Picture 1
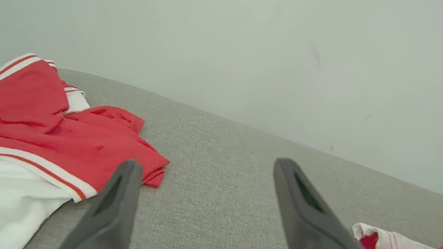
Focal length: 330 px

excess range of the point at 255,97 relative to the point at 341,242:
62.8 centimetres
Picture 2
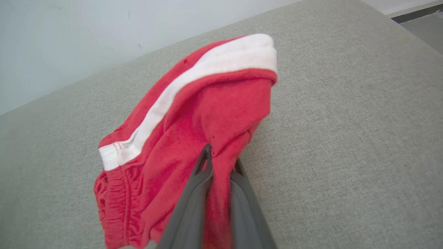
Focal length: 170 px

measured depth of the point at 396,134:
13.6 centimetres
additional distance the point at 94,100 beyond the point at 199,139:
17.3 centimetres
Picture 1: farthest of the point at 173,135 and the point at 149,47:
the point at 149,47
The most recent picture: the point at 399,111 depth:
14.5 centimetres
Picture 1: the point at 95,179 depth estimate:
22.5 centimetres
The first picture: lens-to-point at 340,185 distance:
37.6 centimetres
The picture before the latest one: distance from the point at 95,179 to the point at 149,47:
47.6 centimetres
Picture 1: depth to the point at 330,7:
61.6 centimetres
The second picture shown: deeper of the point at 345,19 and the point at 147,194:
the point at 345,19
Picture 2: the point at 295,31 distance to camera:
24.2 centimetres
